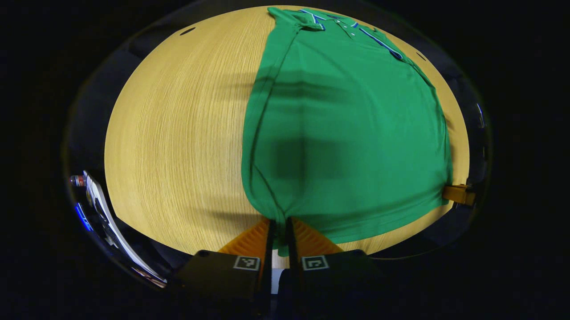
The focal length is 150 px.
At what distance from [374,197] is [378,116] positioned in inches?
4.37

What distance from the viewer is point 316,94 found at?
0.131 m

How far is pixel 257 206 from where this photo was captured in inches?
5.28

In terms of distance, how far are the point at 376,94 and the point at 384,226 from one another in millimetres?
204

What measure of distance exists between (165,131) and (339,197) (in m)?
0.230

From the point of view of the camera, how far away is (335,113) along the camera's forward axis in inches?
5.26

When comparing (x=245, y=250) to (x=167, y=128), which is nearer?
(x=245, y=250)

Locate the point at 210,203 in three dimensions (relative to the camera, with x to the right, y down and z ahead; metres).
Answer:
(-0.081, 0.050, 0.136)

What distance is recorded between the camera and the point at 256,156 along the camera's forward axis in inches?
5.28

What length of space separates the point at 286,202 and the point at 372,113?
0.152 meters

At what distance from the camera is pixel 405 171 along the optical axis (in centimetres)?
14.2

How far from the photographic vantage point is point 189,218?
5.28 inches

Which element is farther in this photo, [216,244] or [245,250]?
[216,244]

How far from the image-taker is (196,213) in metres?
0.135

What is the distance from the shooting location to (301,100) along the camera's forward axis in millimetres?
132

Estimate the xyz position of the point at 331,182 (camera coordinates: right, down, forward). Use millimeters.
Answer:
(48, 23, 138)
